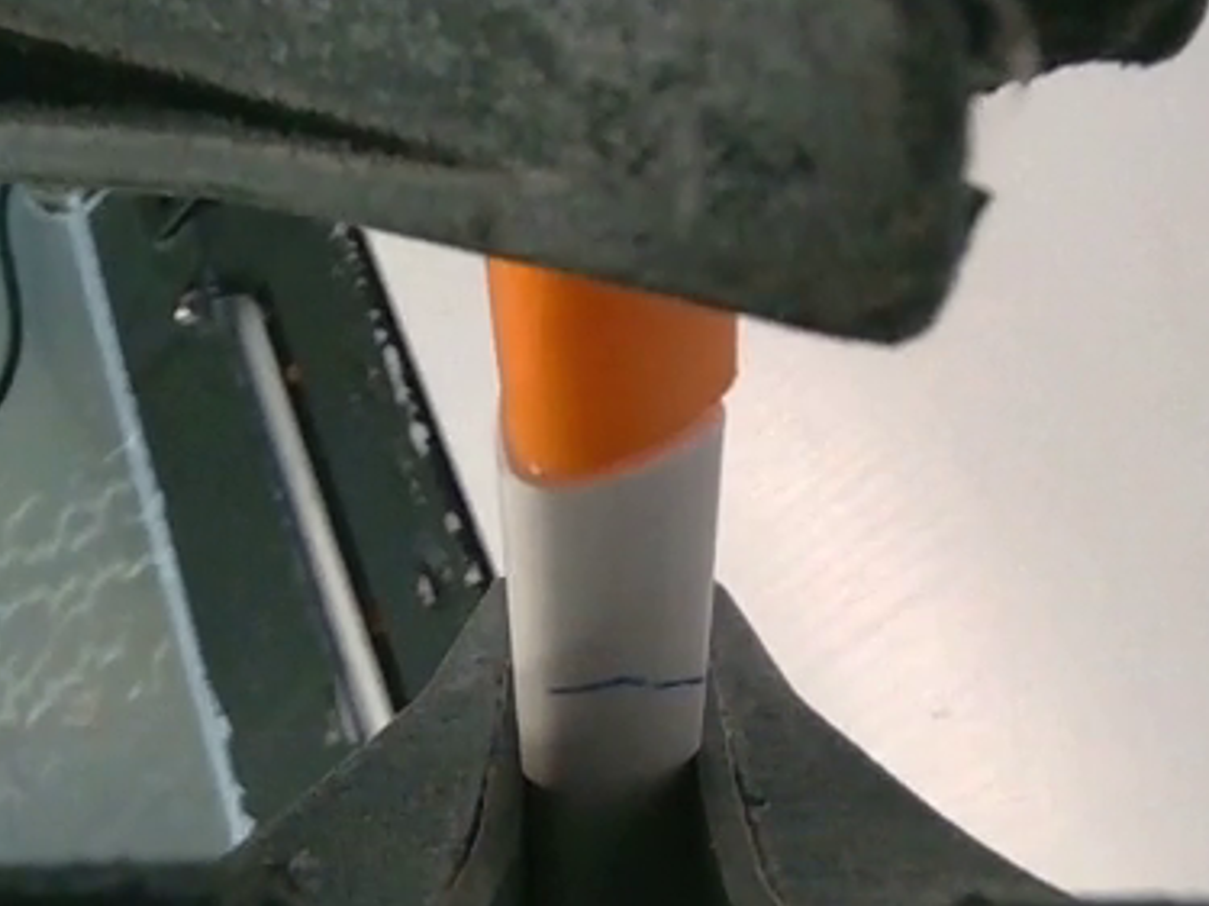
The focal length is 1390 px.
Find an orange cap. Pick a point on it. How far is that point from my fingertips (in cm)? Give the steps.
Where the fingertips would meet: at (615, 606), depth ≈ 14.9 cm
Orange cap: at (614, 359), depth ≈ 7.7 cm
Ahead = object depth − fingertip depth = 7.7 − 14.9 = -7.2 cm
Right of the fingertips ≈ 0.1 cm
Down from the fingertips ≈ -2.2 cm
Distance = √(ahead² + right² + down²) = √((-7.2)² + 0.1² + (-2.2)²) = 7.5 cm
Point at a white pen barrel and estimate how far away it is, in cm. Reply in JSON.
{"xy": [604, 536], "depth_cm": 8.5}
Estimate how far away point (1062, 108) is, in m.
0.31
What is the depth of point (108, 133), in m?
0.07
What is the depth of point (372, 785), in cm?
9.1
